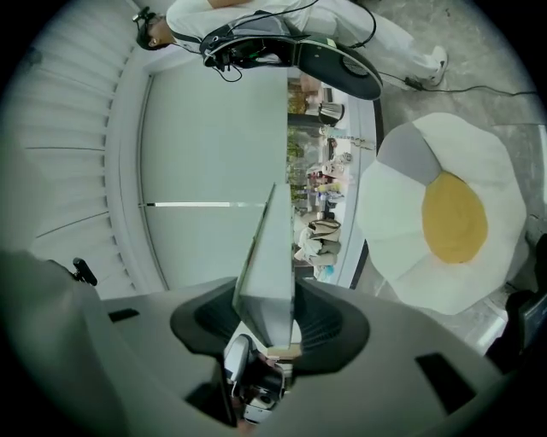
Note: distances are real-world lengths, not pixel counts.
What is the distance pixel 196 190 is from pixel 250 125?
0.822m

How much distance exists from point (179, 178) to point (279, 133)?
1.094 meters

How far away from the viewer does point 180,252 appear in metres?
1.345

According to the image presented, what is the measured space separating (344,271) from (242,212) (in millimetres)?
1198

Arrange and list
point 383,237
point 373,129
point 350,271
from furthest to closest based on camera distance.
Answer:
point 350,271, point 373,129, point 383,237

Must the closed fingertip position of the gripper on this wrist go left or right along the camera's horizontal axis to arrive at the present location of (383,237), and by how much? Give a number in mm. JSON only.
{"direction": "right", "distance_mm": 662}

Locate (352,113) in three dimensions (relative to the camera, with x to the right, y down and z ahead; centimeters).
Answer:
(67.5, -86.7, 81.8)

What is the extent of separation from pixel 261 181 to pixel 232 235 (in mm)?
624

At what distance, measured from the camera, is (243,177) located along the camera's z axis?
3.789ft

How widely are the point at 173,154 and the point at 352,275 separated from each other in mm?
2270

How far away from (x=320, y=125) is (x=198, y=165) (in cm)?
124.2

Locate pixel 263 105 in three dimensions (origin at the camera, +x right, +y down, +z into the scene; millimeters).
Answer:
(-84, -1020, 983)

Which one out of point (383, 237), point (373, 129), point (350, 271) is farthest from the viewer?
point (350, 271)

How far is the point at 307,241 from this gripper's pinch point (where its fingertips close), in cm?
109.0

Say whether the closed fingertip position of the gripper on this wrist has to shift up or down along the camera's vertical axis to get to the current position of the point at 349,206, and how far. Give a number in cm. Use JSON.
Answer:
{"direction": "up", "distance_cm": 12.4}

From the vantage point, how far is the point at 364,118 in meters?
0.823

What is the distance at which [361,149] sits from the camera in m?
0.891

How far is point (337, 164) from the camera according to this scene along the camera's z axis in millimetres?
1027

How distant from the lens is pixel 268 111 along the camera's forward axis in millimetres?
1000

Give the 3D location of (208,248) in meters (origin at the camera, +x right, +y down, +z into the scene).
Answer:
(-0.722, 0.376, 1.333)

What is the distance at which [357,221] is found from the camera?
77.2cm

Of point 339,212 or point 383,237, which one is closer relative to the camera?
point 383,237

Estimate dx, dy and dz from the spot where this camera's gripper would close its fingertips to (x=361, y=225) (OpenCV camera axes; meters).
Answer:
(0.585, 0.016, 0.642)

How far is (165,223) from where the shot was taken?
1249mm

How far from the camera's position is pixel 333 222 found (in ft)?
3.535

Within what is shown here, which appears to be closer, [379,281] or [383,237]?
[383,237]
